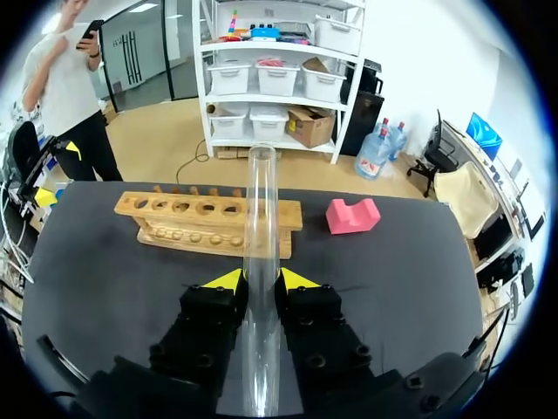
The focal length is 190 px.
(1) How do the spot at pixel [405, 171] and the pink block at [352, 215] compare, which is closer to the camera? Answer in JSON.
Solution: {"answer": "pink block at [352, 215]"}
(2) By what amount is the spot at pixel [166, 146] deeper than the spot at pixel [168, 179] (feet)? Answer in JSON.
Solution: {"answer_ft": 1}
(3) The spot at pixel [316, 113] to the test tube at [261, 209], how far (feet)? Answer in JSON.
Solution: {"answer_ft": 5}
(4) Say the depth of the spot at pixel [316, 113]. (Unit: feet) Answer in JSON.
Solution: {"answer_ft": 4}
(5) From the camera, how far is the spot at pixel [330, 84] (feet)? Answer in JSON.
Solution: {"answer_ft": 3}
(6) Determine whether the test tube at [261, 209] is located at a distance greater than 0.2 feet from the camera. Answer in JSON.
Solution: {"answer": true}
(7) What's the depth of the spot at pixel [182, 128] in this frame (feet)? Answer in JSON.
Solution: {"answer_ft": 6}
